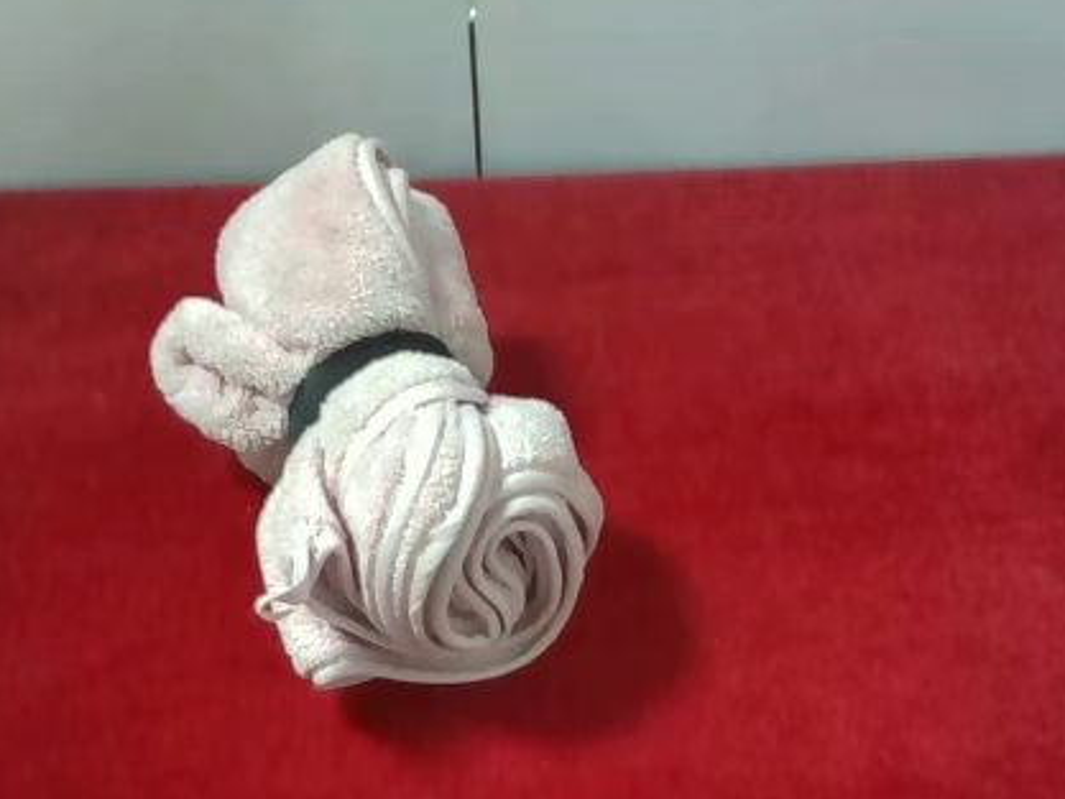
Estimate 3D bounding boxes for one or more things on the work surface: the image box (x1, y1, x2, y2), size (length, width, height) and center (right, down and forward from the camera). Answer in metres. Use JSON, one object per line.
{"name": "pink rolled towel", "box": [151, 135, 603, 687], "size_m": [0.158, 0.099, 0.098], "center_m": [-0.050, 0.014, 0.475]}

